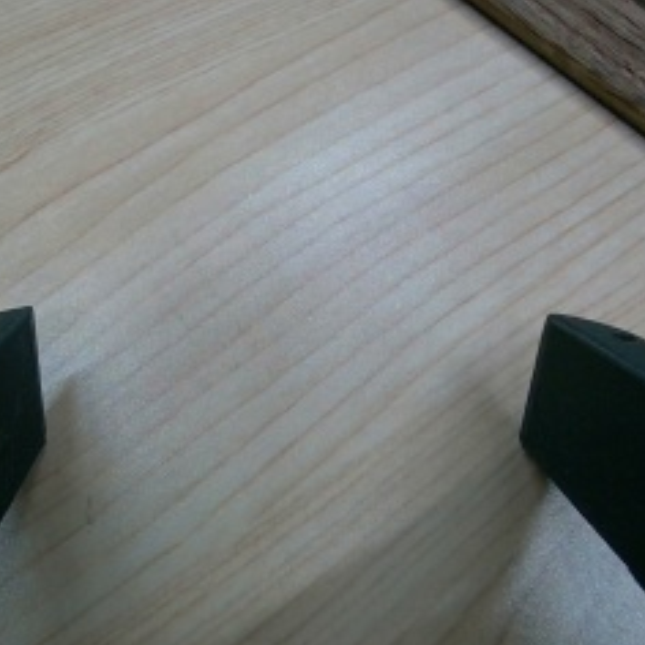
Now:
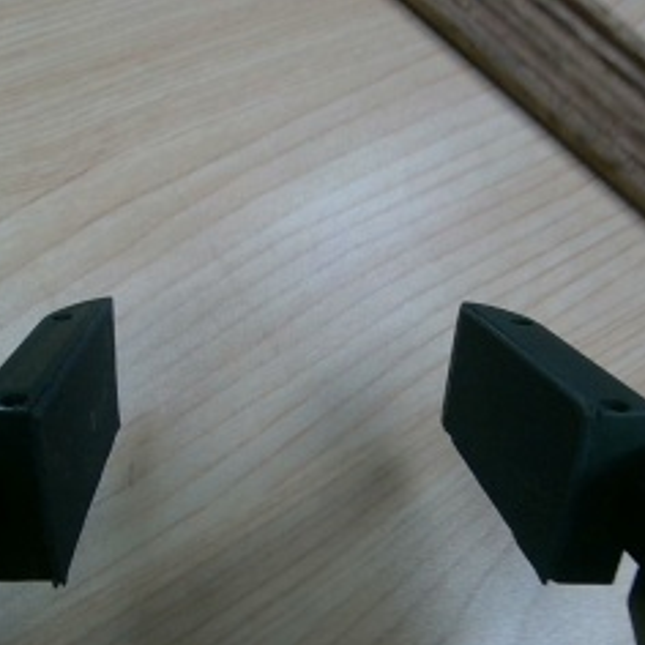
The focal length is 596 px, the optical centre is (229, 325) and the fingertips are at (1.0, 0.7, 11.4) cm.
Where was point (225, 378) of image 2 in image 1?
[196, 386]
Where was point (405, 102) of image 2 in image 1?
[389, 49]
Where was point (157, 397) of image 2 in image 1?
[116, 415]
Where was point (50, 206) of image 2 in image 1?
out of view
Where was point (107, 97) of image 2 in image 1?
[47, 69]
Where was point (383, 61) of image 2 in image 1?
[362, 5]
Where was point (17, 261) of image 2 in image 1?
out of view
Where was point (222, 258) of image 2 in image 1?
[185, 244]
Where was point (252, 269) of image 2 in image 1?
[221, 254]
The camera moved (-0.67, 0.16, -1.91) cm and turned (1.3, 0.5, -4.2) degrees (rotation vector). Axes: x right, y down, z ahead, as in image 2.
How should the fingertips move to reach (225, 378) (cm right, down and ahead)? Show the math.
Match in image 1: (196, 386)
Lens distortion: small
Without the rotation = (196, 386) rotated by (-1.3, -0.5, 4.2) degrees = (186, 397)
Disparity in x = 186 - 225 = -39 px
Pixels from centre = 186 - 229 = -43 px
Depth = (focal length * move right - pixels from centre * move ahead) / disparity = (596 * (-0.67) - (-43) * (-1.91)) / (-39) = (-399.32 - 82.13) / (-39) = -481.45 / (-39) = 12.3 cm
Right of the camera = (x - centre x) * depth / focal length = (225 - 229) * 12.3 / 596 = -0.1 cm
Down from the camera = (y - centre y) * depth / focal length = (378 - 325) * 12.3 / 596 = 1.1 cm
Offset = (right, down, depth) - fingertips = (-0.1, 1.1, 12.3) - (1.0, 0.7, 11.4) = (-1.1, 0.4, 0.9) cm
If I closed now, would that point be between the fingertips? maybe
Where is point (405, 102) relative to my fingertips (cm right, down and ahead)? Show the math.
Match in image 1: (389, 49)
Lens distortion: small
Without the rotation = (389, 49) rotated by (-1.3, -0.5, 4.2) degrees = (401, 78)
Disparity in y = 78 - 102 = -24 px
Pixels from centre = 78 - 325 = -247 px
Depth = (focal length * move down - pixels from centre * move ahead) / disparity = (596 * 0.16 - (-247) * (-1.91)) / (-24) = (95.36 - 471.77) / (-24) = -376.41 / (-24) = 15.7 cm
Right of the camera = (x - centre x) * depth / focal length = (405 - 229) * 15.7 / 596 = 4.6 cm
Down from the camera = (y - centre y) * depth / focal length = (102 - 325) * 15.7 / 596 = -5.9 cm
Offset = (right, down, depth) - fingertips = (4.6, -5.9, 15.7) - (1.0, 0.7, 11.4) = (3.6, -6.6, 4.3) cm
If I closed now, would that point be between the fingertips? no
